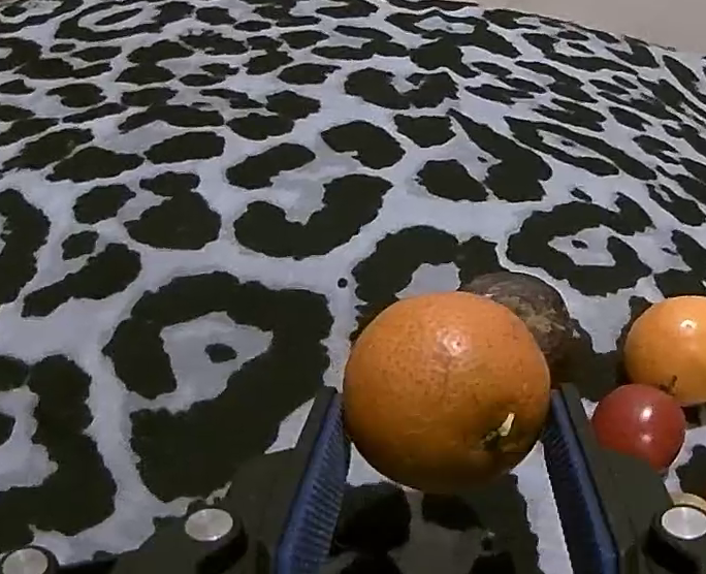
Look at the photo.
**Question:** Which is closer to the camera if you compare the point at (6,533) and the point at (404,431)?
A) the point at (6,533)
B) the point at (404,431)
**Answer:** B

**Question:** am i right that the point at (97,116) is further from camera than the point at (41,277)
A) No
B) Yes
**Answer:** B

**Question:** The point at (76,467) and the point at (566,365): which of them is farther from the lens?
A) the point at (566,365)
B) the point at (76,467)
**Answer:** A

